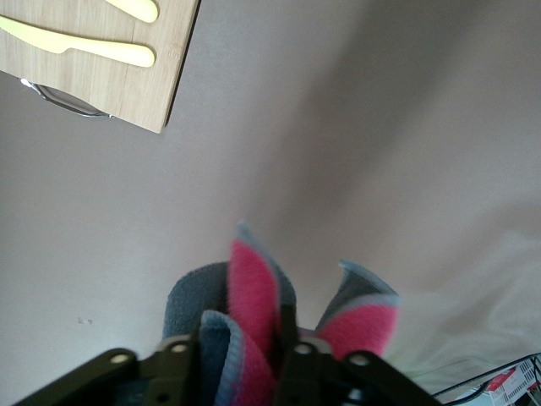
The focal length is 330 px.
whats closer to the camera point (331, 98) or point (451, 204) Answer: point (331, 98)
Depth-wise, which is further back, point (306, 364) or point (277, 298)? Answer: point (277, 298)
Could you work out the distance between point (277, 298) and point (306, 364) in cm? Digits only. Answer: 4.2
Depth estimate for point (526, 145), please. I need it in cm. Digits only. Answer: 41.9
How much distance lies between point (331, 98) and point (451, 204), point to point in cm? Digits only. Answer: 24.1
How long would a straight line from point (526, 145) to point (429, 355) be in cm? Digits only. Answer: 47.6
